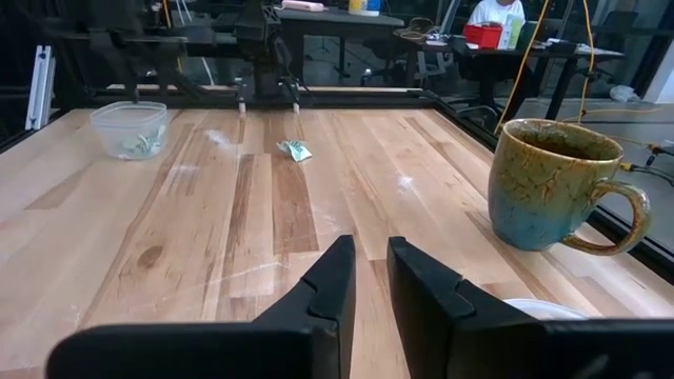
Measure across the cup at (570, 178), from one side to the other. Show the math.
Real size ≈ 12.0 cm
Opposite edges: (566, 244), (575, 125)
Size in pixels = √((575 - 566)² + (244 - 125)²) = 119 px
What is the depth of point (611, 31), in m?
3.597
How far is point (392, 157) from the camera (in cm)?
52.8
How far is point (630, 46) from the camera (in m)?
3.645
